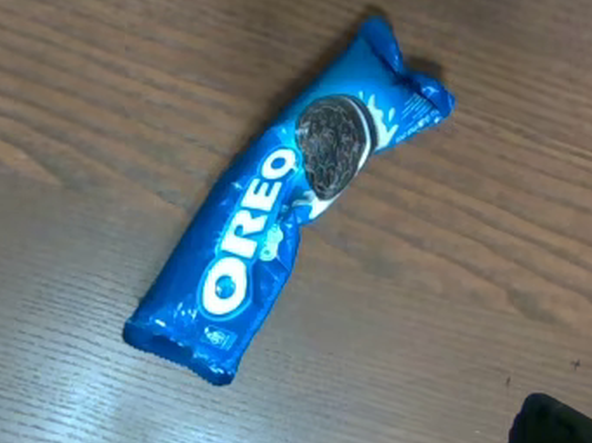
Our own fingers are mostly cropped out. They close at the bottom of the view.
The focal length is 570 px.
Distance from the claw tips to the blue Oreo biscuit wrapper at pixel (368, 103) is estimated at 0.198 m.
